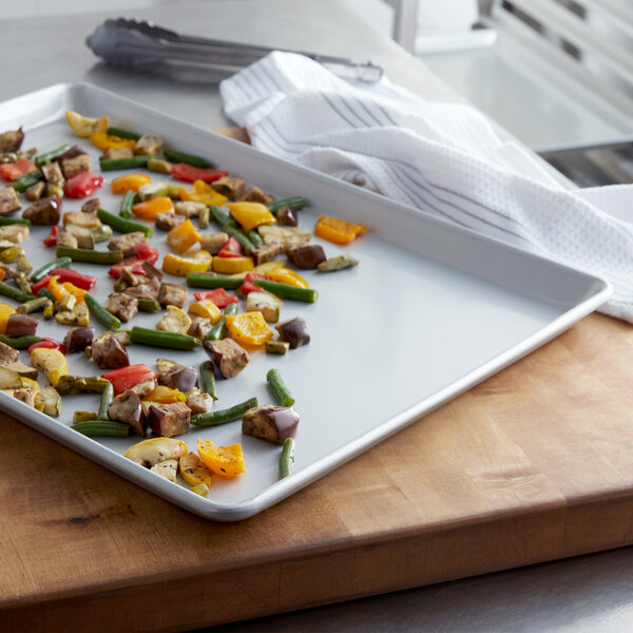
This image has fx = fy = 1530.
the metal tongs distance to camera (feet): 5
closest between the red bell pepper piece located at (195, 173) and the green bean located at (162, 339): green bean
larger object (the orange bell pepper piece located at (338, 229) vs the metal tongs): metal tongs
